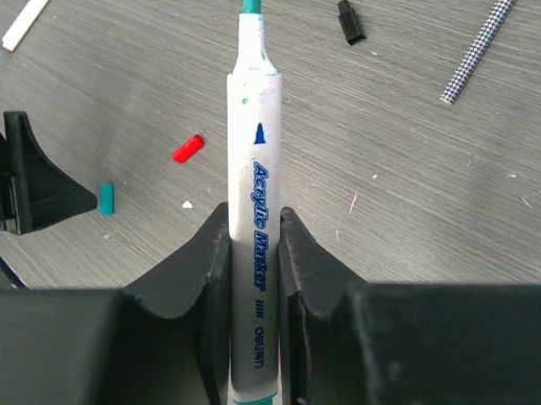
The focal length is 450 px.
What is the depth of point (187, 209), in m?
0.40
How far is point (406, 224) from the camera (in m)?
0.31
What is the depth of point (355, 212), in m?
0.33
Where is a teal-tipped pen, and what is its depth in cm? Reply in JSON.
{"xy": [255, 102], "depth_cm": 10.2}
